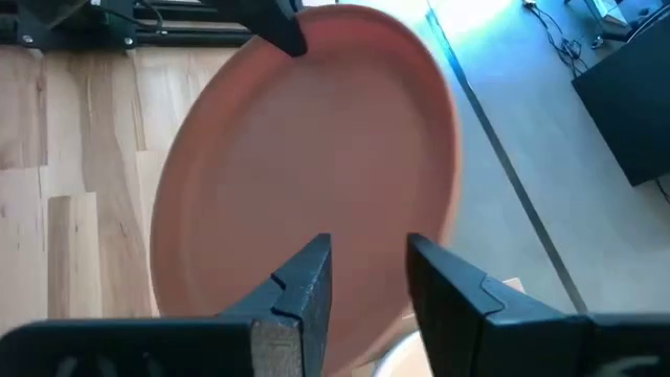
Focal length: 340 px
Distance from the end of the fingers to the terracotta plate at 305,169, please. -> approximately 7.9 cm
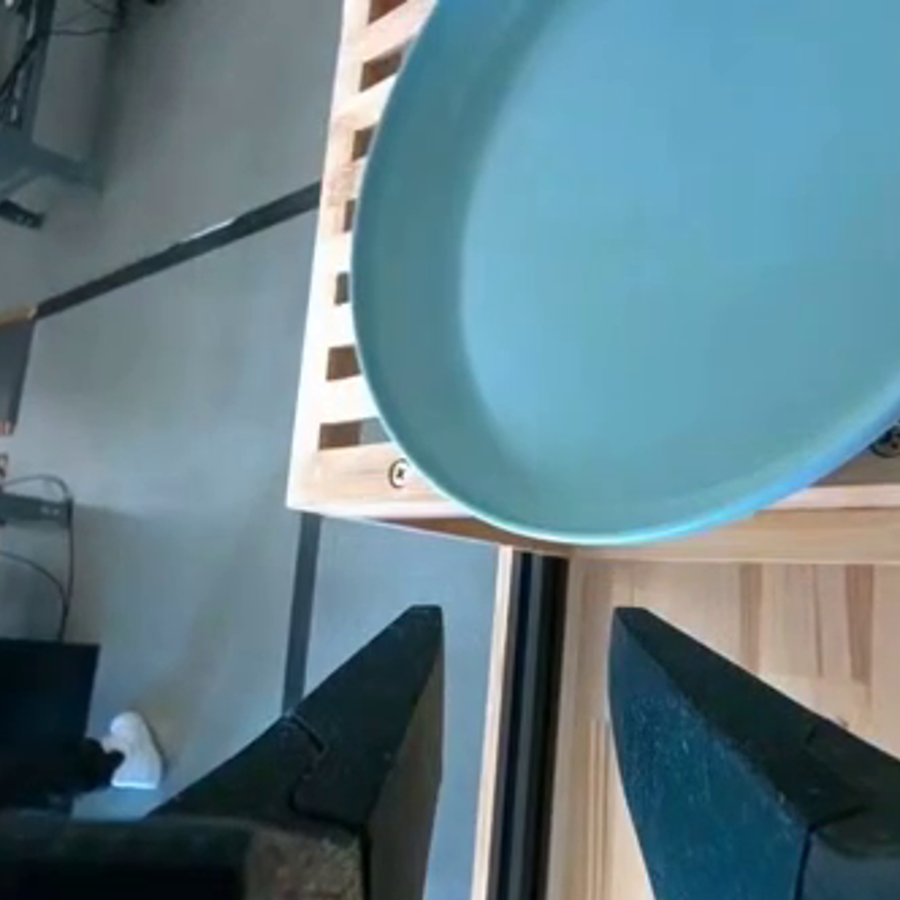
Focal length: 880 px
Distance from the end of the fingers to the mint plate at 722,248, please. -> approximately 12.4 cm
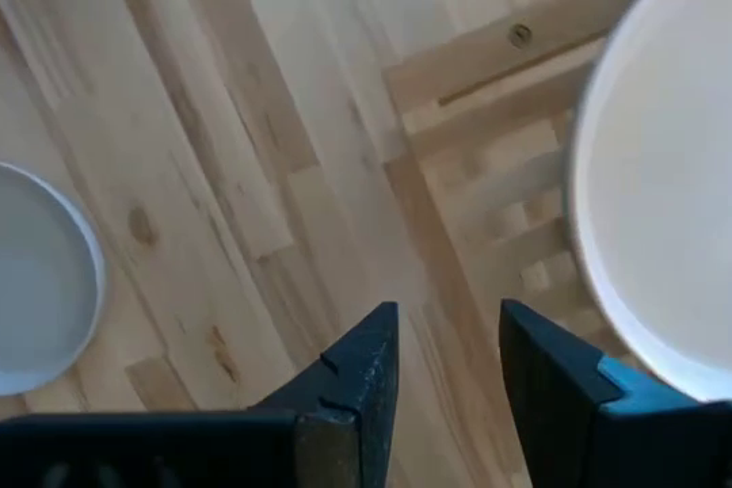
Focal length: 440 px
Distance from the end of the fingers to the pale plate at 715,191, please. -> approximately 12.5 cm
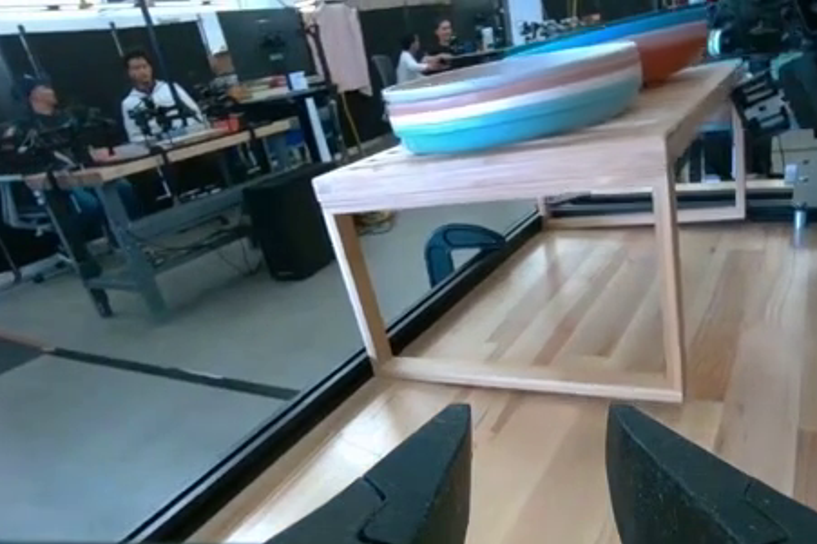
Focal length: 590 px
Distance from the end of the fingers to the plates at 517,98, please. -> approximately 28.0 cm
